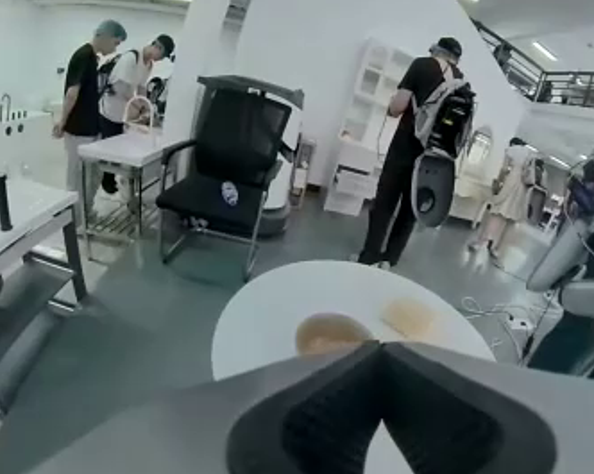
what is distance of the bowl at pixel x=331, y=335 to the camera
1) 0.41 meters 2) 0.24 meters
1) 0.41 meters
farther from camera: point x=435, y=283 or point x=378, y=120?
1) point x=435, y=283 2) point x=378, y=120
2) point x=378, y=120
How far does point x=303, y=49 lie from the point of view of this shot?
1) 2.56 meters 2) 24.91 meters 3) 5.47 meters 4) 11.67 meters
1) 2.56 meters
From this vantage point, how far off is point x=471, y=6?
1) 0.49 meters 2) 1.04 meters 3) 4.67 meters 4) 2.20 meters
3) 4.67 meters
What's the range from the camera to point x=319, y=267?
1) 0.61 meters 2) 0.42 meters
1) 0.61 meters
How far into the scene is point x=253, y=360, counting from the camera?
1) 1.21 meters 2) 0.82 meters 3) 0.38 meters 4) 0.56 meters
3) 0.38 meters
